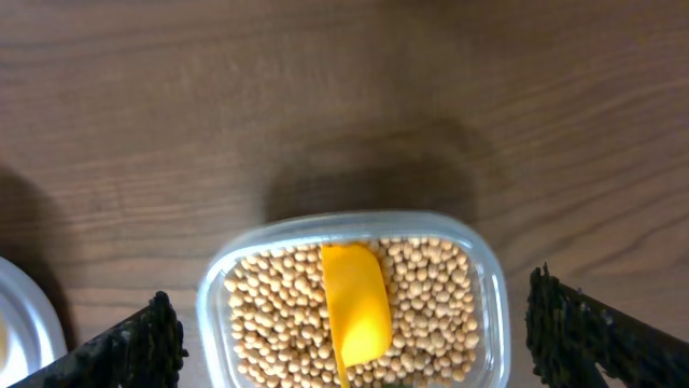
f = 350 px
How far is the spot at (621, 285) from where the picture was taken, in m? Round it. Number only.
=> 0.24
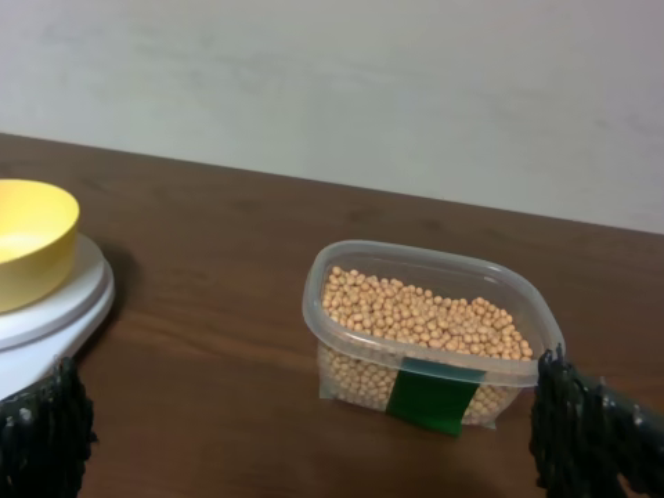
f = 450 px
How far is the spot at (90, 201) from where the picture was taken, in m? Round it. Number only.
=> 0.49
